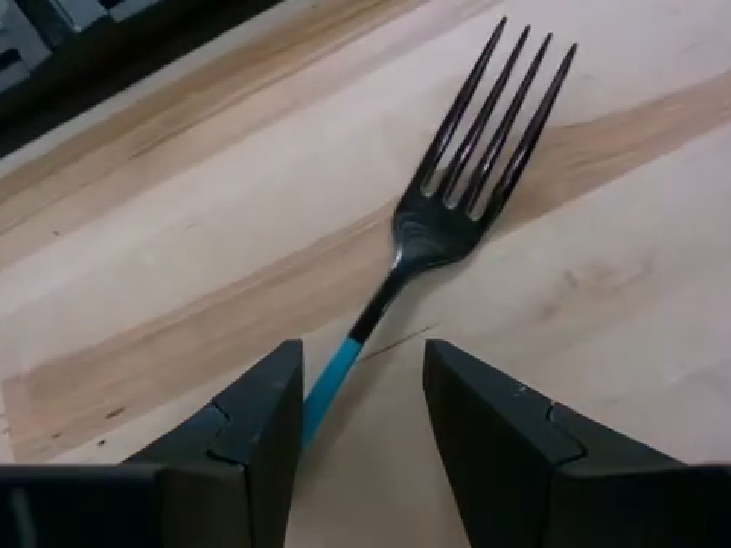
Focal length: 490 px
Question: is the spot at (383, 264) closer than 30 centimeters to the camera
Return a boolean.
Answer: true

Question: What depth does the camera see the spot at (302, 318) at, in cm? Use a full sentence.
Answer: Relative to the camera, the spot at (302, 318) sits at a depth of 11.3 centimeters.

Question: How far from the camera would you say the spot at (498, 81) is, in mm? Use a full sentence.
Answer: The distance from the camera to the spot at (498, 81) is 119 millimeters.

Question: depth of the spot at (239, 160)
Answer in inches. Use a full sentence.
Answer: Along the camera's viewing axis, the spot at (239, 160) is 4.9 inches out.

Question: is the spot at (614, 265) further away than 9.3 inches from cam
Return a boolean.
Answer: false

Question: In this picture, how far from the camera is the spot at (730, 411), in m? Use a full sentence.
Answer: Along the camera's viewing axis, the spot at (730, 411) is 0.099 meters out.

